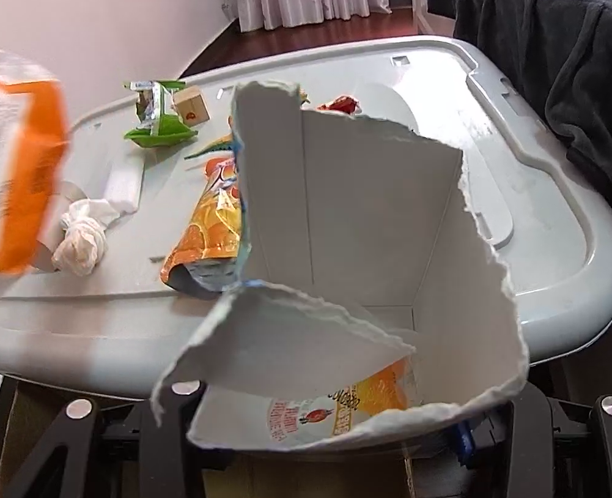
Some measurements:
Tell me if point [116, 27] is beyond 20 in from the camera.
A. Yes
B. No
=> A. Yes
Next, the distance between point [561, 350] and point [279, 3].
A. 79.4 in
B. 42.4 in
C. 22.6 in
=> A. 79.4 in
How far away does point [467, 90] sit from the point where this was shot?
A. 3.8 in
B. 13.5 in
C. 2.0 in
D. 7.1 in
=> B. 13.5 in
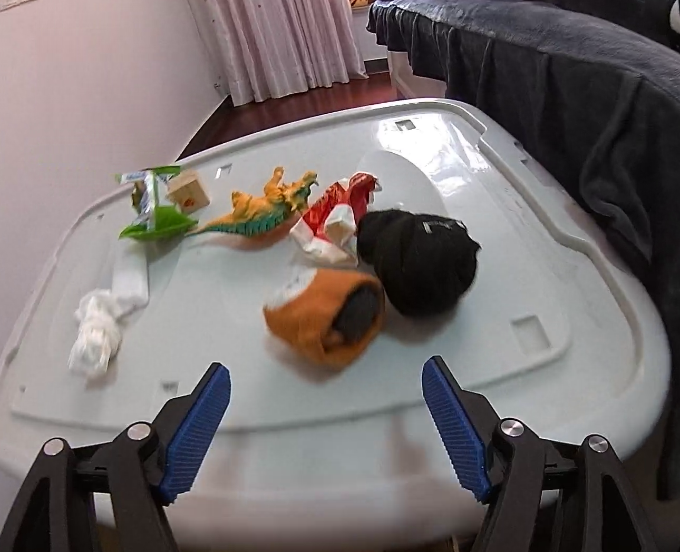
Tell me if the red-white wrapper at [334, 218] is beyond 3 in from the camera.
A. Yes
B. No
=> A. Yes
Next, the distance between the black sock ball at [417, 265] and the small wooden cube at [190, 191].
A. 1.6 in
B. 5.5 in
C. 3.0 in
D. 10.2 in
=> D. 10.2 in
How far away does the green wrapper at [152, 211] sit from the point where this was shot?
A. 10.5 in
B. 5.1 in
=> A. 10.5 in
